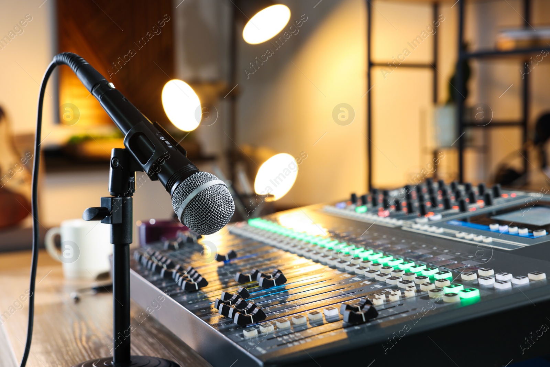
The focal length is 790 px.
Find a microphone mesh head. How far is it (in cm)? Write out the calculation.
Location: (204, 204)
Edges: (183, 181), (224, 225)
Size in pixels = sqrt((224 - 183)^2 + (225 - 181)^2) = 60 px
True size ≈ 5.6 cm
Depth = focal length * true size / size in pixels = 790 * 5.6 / 60 = 73.7 cm
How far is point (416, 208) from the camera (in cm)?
104.0
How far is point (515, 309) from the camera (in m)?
0.74
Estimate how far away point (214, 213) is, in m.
0.73
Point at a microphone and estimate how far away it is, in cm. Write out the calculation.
Location: (159, 154)
Edges: (65, 52), (224, 225)
Size in pixels = sqrt((224 - 65)^2 + (225 - 52)^2) = 235 px
True size ≈ 22.0 cm
Depth = focal length * true size / size in pixels = 790 * 22.0 / 235 = 74.0 cm
